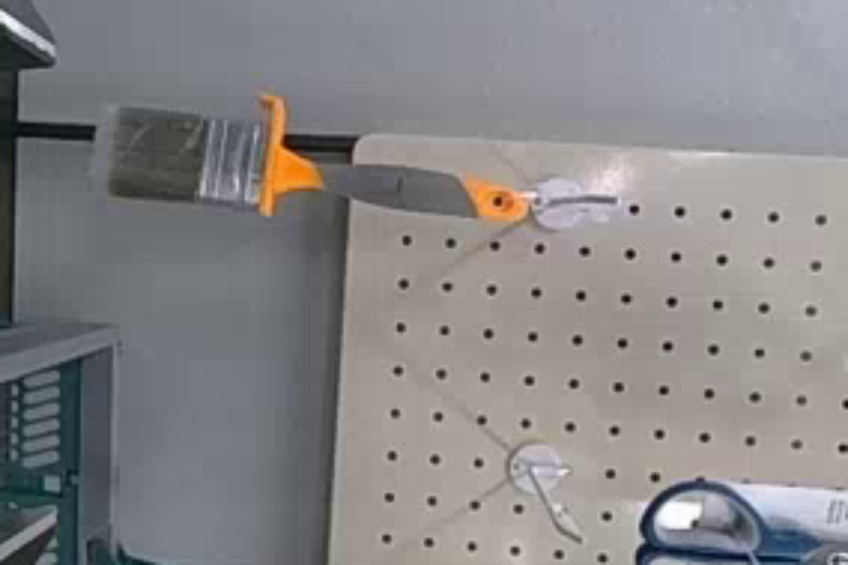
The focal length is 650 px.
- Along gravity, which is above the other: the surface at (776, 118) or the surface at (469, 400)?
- the surface at (469, 400)
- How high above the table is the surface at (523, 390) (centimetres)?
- 3.1 centimeters
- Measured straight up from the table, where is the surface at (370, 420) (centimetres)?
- 3.2 centimeters
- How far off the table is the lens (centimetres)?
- 46.1 centimeters
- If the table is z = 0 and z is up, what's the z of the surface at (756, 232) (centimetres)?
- 2.8 centimeters
